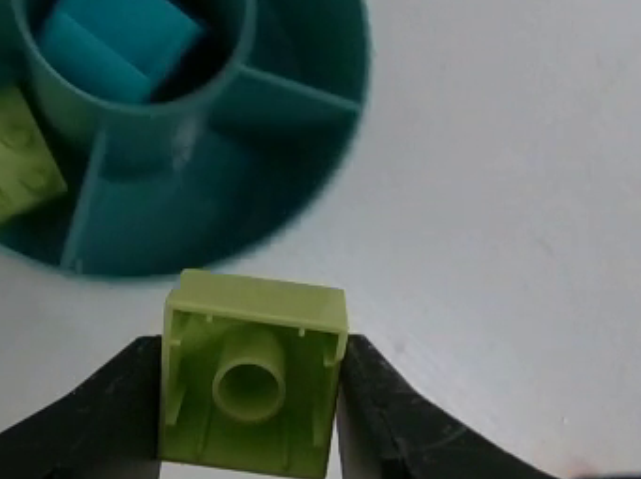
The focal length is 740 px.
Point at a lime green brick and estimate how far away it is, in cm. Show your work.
Pixel: (252, 344)
Edges: (237, 468), (262, 280)
Apparent size = √((262 − 237)² + (468 − 280)²) = 190 px
Actual size ≈ 3.6 cm
Distance from the camera = focal length × actual size ÷ apparent size = 740 × 3.6 ÷ 190 = 14.0 cm
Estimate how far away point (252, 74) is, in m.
0.22
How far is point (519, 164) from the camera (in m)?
0.35
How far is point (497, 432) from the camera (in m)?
0.33
